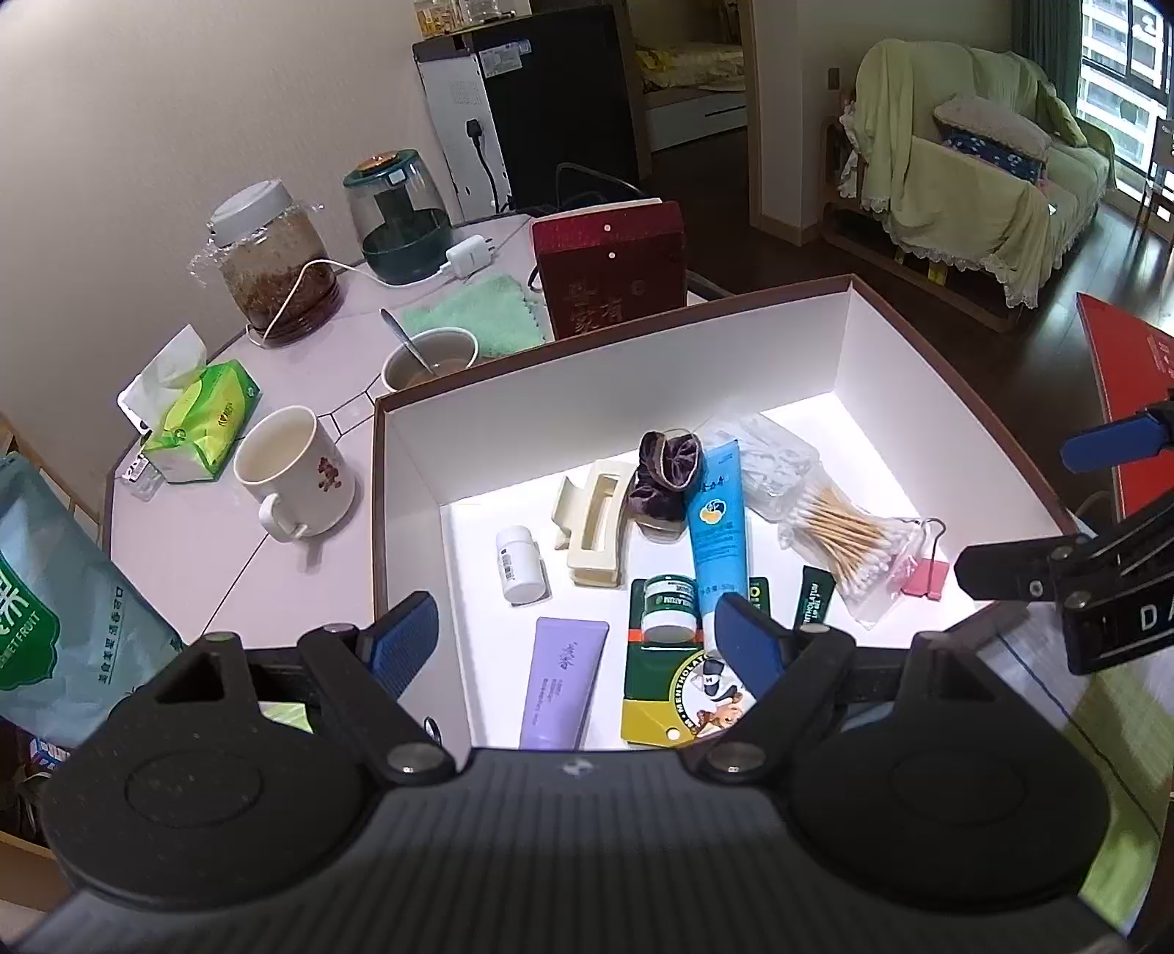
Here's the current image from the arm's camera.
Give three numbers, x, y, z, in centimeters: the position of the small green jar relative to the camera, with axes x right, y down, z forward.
[5.3, 8.1, 30.2]
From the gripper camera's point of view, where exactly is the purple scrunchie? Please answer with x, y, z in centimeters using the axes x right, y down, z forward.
[5.5, 0.4, 33.8]
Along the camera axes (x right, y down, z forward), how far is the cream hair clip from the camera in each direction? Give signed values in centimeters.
[1.1, 4.1, 35.7]
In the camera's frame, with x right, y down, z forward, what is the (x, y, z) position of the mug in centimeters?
[-20.8, 0.8, 37.2]
